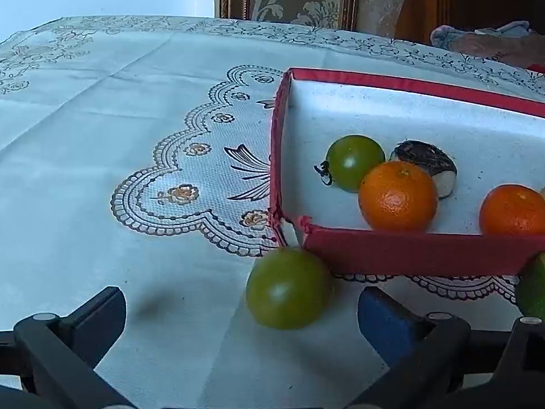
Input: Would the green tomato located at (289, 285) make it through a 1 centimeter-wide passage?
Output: no
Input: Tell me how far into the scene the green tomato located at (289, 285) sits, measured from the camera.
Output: 15 centimeters
